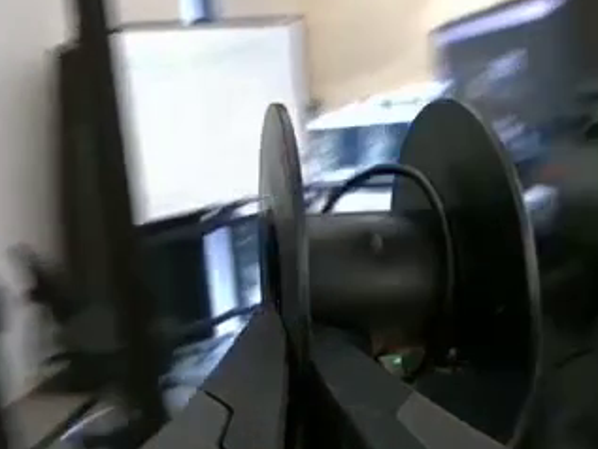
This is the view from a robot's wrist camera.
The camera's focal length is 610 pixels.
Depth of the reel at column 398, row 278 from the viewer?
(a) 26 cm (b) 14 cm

b

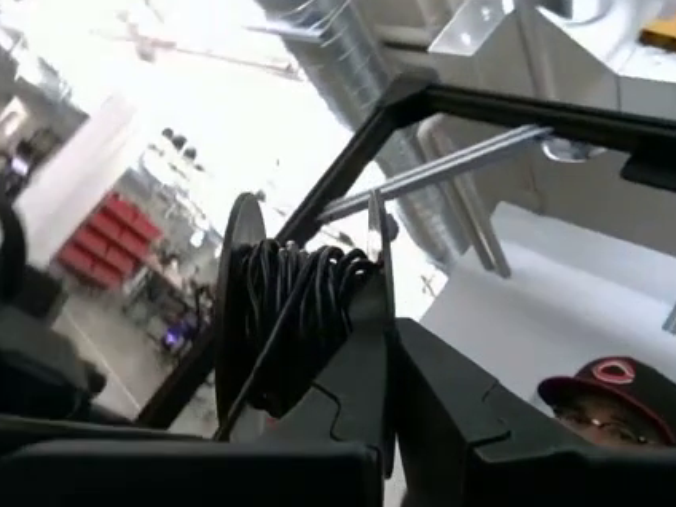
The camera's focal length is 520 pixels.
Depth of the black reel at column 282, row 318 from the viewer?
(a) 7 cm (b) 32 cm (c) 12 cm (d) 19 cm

c

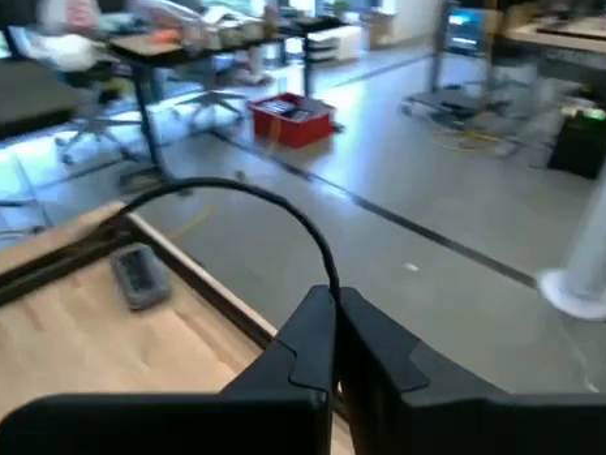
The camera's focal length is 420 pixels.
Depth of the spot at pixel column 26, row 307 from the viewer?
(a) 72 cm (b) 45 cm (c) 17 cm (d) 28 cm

a

